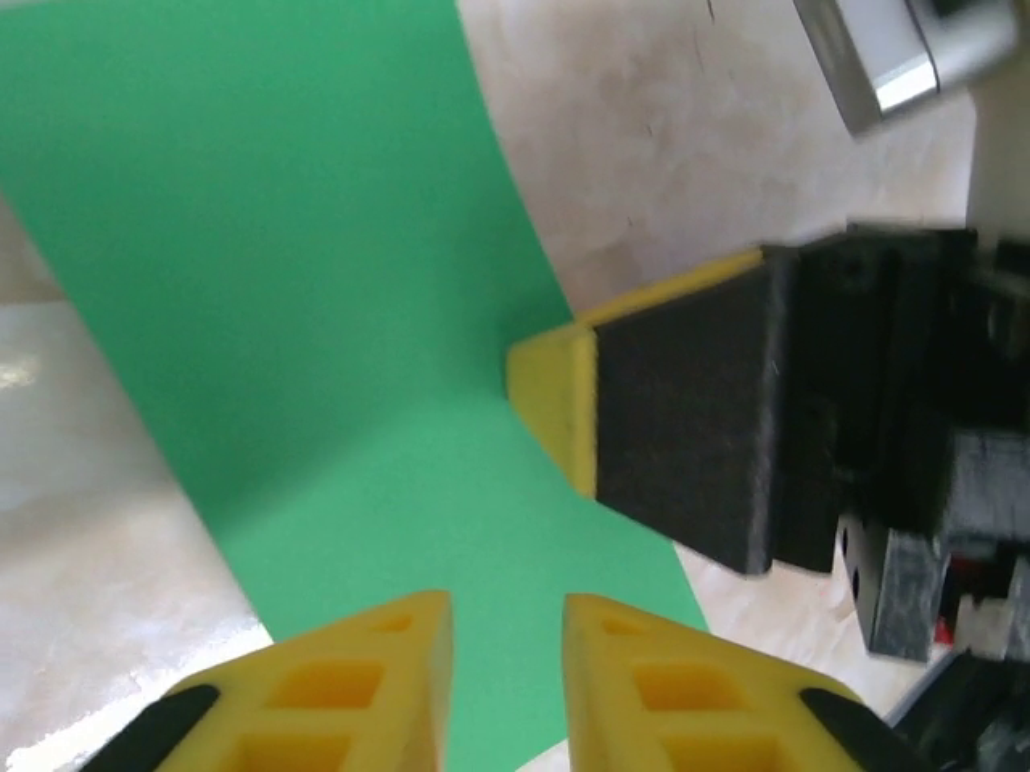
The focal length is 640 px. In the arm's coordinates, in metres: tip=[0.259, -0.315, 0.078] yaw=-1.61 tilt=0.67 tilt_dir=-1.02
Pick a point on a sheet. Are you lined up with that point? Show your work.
Sheet: pixel (292, 290)
Spot straight below the gripper: (359, 514)
Offset right in the image: about -0.014 m
Offset up in the image: about 0.051 m
Image right, in the arm's axes = (cos(yaw), sin(yaw)) = (cos(-1.61), sin(-1.61)) = (-0.039, -0.999)
Image up, in the arm's axes = (-sin(yaw), cos(yaw)) = (0.999, -0.039)
Move = offset right * image right + offset up * image up = -0.014 * (-0.039, -0.999) + 0.051 * (0.999, -0.039) = (0.051, 0.012) m
Goal = tip + move = (0.259, -0.315) + (0.051, 0.012) = (0.310, -0.303) m
Distance to move = sqrt(0.051^2 + 0.012^2) = 0.052 m
Lined up (within 0.02 m)? 0.052 >= 0.02, so no
